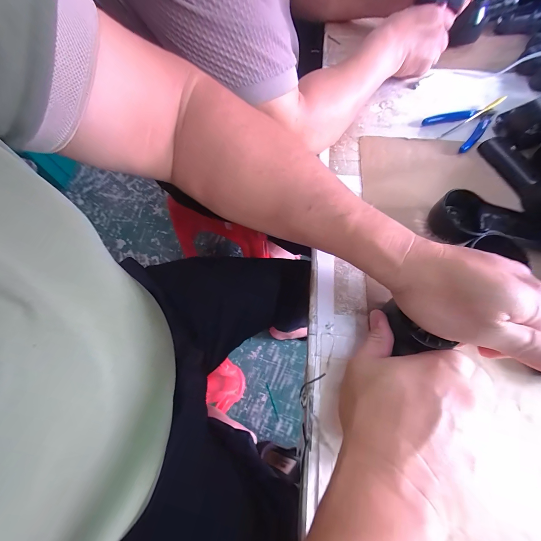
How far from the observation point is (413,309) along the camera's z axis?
198 mm

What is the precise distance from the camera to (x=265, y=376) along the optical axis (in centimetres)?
92.0

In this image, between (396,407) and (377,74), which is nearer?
(396,407)

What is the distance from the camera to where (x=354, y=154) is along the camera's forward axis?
1.228ft

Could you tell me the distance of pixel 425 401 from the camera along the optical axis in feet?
0.55

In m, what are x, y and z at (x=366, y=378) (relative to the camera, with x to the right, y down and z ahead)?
(0.073, 0.083, 0.194)

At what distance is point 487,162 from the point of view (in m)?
0.36

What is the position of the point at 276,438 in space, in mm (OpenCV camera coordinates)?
(20, 560, 844)

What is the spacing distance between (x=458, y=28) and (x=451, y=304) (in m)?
0.52

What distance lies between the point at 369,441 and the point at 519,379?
0.19 m

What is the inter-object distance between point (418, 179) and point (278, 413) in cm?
82.4

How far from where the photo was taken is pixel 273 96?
28.1 cm

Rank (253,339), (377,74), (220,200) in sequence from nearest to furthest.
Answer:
(220,200), (377,74), (253,339)

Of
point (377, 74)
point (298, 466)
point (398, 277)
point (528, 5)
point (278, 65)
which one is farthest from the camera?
point (298, 466)

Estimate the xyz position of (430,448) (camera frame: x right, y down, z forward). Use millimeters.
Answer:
(100, 111, 158)

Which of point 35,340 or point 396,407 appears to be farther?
point 396,407

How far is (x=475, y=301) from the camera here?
168 millimetres

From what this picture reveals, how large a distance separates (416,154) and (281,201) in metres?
0.29

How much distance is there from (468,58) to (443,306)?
21.61 inches

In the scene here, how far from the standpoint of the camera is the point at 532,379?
0.804 ft

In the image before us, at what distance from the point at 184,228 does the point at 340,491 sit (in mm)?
726

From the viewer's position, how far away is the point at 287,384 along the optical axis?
0.91 metres

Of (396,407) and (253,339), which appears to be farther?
(253,339)
